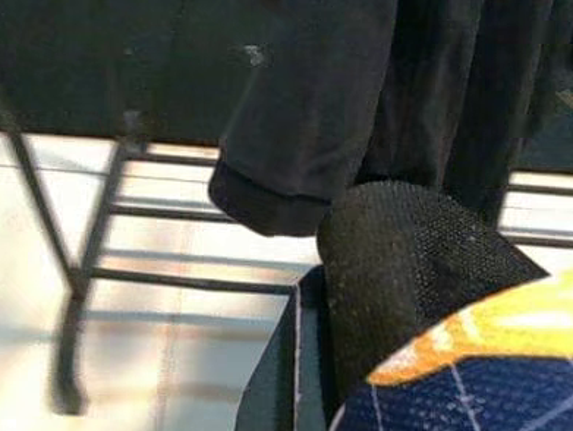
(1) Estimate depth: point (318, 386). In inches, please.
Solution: 2.9 inches
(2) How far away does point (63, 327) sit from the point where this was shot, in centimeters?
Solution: 81.9 centimeters
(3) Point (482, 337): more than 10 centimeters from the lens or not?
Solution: No
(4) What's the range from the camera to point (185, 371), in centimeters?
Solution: 84.7 centimeters
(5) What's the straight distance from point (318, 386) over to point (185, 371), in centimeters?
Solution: 81.0 centimeters
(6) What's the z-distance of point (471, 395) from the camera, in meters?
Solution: 0.064 meters
